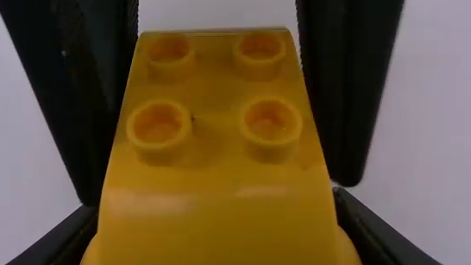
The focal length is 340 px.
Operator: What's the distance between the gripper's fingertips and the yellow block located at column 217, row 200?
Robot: approx 0.044m
